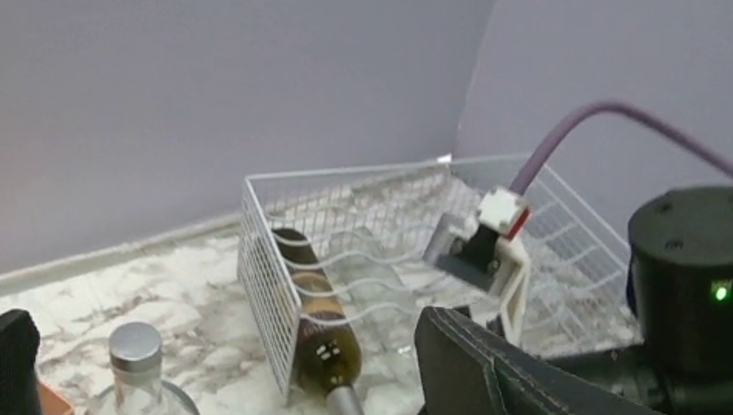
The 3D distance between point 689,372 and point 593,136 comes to 26.5 inches.
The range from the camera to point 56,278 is 29.6 inches.
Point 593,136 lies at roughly 36.9 inches from the camera.
